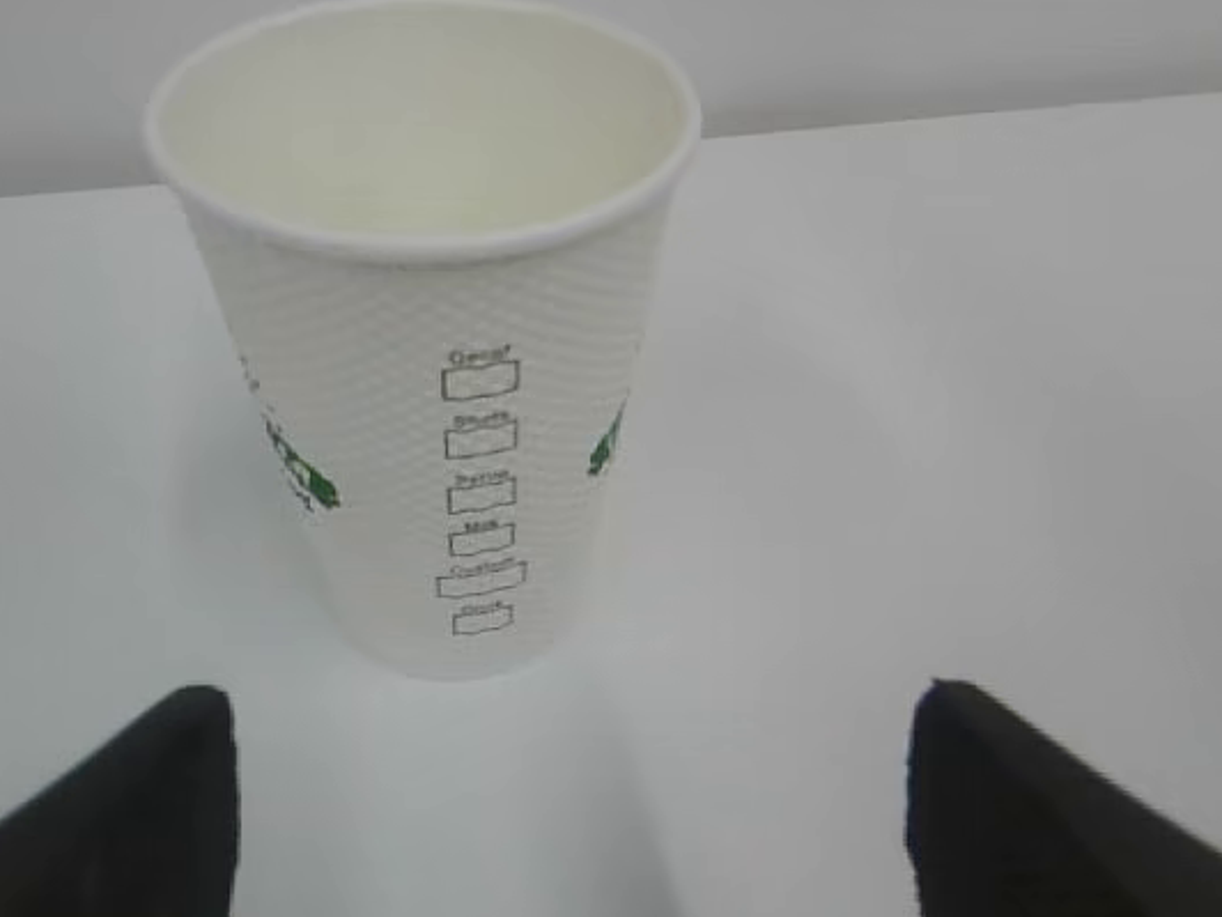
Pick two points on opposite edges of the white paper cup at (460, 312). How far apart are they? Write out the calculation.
True size ≈ 7.0 cm
Opposite edges: (259, 394), (659, 233)
Size in the image = √((659 - 259)² + (394 - 233)²) = 431 px
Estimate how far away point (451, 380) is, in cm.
16.9
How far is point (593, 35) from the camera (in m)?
0.20
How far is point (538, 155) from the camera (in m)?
0.22
